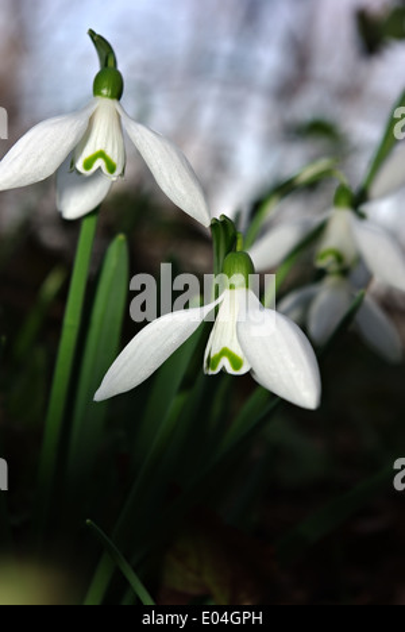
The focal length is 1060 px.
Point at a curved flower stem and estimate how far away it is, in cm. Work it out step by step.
Position in the image: (64, 376)
Opposite edges: (39, 543), (91, 214)
Apparent size = √((91 − 39)² + (543 − 214)²) = 333 px
Real size ≈ 6.9 cm
Depth = focal length × real size / apparent size = 1060 × 6.9 / 333 = 22.0 cm
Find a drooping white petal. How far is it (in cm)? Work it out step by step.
Position in the image: (151, 350)
Opposite edges: (95, 399), (222, 297)
Apparent size = √((222 − 95)² + (399 − 297)²) = 163 px
Real size ≈ 2.8 cm
Depth = focal length × real size / apparent size = 1060 × 2.8 / 163 = 18.2 cm
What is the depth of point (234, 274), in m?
0.191
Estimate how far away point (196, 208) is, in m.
0.188
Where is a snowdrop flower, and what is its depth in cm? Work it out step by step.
Position in the image: (227, 345)
Opposite edges: (119, 355), (308, 345)
Apparent size = √((308 − 119)² + (355 − 345)²) = 189 px
Real size ≈ 3.3 cm
Depth = focal length × real size / apparent size = 1060 × 3.3 / 189 = 18.5 cm
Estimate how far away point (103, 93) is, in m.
0.201
